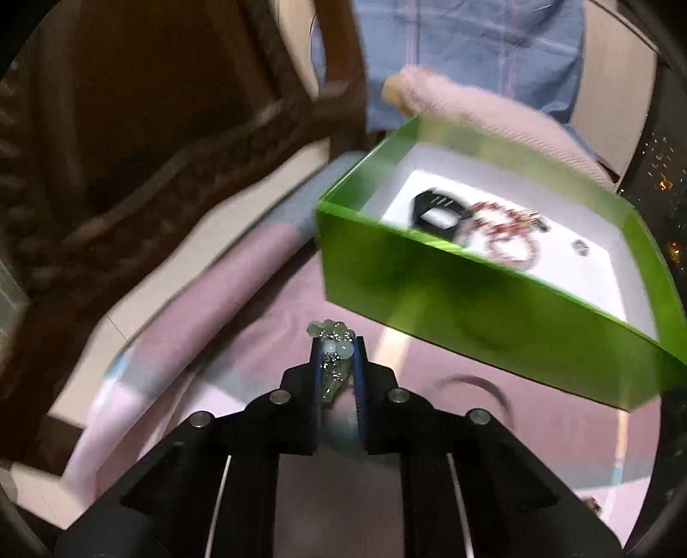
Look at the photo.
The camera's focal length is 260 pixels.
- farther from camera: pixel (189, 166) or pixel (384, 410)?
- Pixel (189, 166)
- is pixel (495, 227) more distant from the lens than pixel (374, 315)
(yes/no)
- Yes
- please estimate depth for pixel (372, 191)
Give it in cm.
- Approx. 17.5cm
